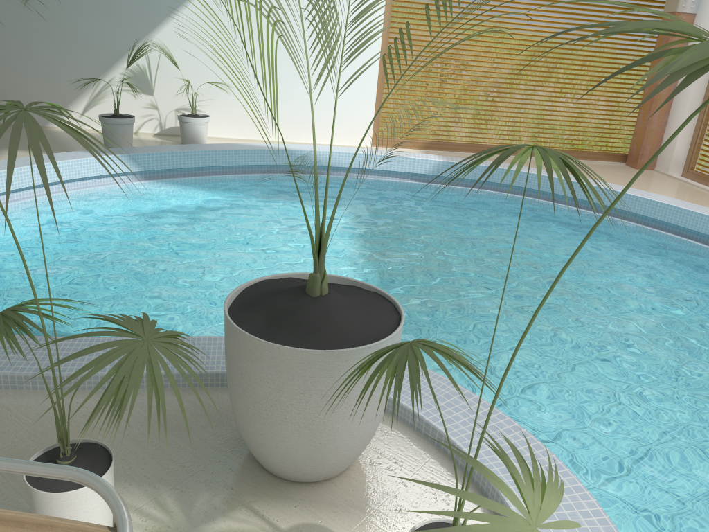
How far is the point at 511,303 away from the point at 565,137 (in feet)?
36.7

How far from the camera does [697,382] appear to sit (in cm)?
383

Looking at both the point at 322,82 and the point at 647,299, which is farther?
the point at 322,82

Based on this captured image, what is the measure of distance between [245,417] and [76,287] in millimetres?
2689

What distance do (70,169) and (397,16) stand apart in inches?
195

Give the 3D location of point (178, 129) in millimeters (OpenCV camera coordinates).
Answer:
(-2415, -1865, 8417)

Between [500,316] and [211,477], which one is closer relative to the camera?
[211,477]

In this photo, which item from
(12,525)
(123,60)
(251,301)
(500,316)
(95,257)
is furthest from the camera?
(123,60)

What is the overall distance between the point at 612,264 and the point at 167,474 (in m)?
4.79

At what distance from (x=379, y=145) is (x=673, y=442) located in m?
6.56

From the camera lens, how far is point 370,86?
28.1 feet

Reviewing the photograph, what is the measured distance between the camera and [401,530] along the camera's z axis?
2.14 m

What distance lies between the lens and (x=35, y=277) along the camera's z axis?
441 centimetres

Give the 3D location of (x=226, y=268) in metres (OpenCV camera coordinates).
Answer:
(-1.02, 0.02, 4.88)

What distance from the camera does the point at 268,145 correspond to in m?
8.03

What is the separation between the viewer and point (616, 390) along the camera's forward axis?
366 centimetres

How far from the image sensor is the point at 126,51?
7.97 m

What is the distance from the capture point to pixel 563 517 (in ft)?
7.08

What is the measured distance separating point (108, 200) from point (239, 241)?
1745 millimetres

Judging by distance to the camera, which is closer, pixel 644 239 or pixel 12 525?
pixel 12 525

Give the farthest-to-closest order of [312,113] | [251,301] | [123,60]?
1. [123,60]
2. [251,301]
3. [312,113]

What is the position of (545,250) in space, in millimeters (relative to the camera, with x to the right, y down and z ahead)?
(1879, -153, 6028)

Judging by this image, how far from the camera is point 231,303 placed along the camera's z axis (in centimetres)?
230
